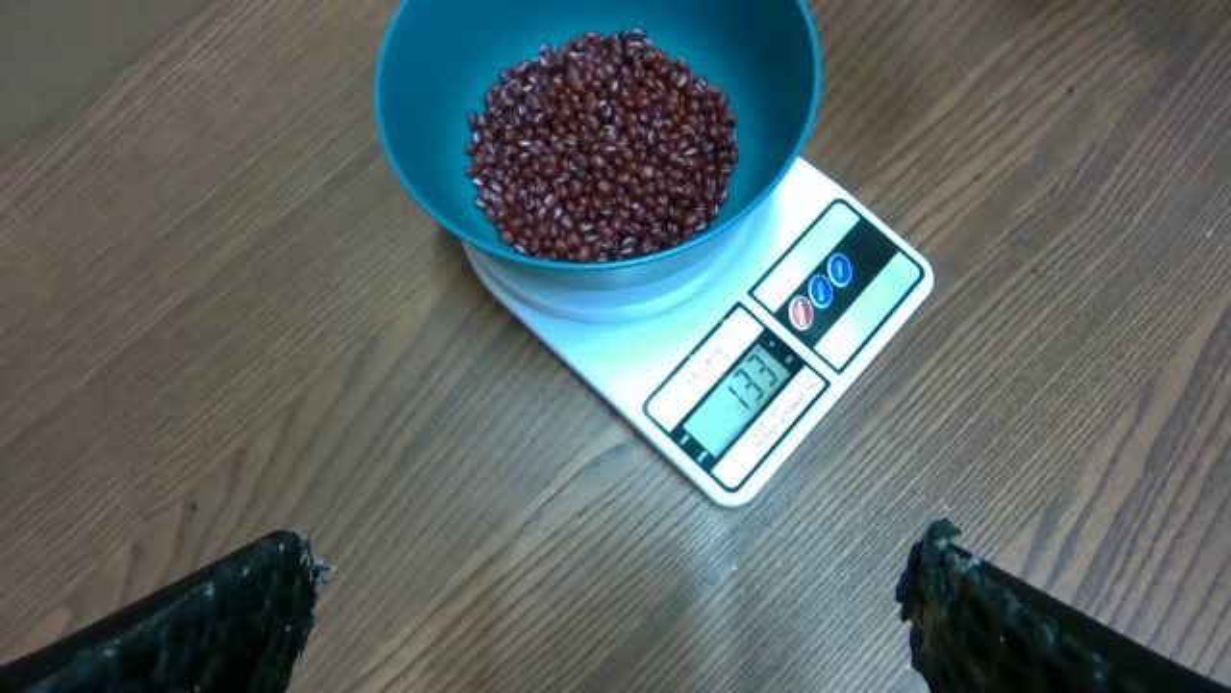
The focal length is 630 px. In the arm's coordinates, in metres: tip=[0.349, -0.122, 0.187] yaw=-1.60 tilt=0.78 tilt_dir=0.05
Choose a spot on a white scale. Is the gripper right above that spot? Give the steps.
White scale: pixel (724, 349)
Going straight down, the gripper lands at: (647, 559)
Error right in the image ≈ 0.035 m
Error up in the image ≈ 0.090 m
Image right, in the arm's axes = (cos(yaw), sin(yaw)) = (cos(-1.60), sin(-1.60)) = (-0.029, -1.000)
Image up, in the arm's axes = (-sin(yaw), cos(yaw)) = (1.000, -0.029)
Move = error right × image right + error up × image up = 0.035 × (-0.029, -1.000) + 0.090 × (1.000, -0.029) = (0.089, -0.038) m
Goal = tip + move = (0.349, -0.122) + (0.089, -0.038) = (0.438, -0.160) m
Distance to move = √(0.089² + (-0.038)²) = 0.097 m
Lined up (within 0.02 m)? 0.097 ≥ 0.02, so no
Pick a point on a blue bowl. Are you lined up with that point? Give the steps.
Blue bowl: pixel (745, 39)
Going straight down, the gripper lands at: (647, 559)
Error right in the image ≈ 0.046 m
Error up in the image ≈ 0.215 m
Image right, in the arm's axes = (cos(yaw), sin(yaw)) = (cos(-1.60), sin(-1.60)) = (-0.029, -1.000)
Image up, in the arm's axes = (-sin(yaw), cos(yaw)) = (1.000, -0.029)
Move = error right × image right + error up × image up = 0.046 × (-0.029, -1.000) + 0.215 × (1.000, -0.029) = (0.214, -0.052) m
Goal = tip + move = (0.349, -0.122) + (0.214, -0.052) = (0.563, -0.174) m
Distance to move = √(0.214² + (-0.052)²) = 0.220 m
Lined up (within 0.02 m)? 0.220 ≥ 0.02, so no
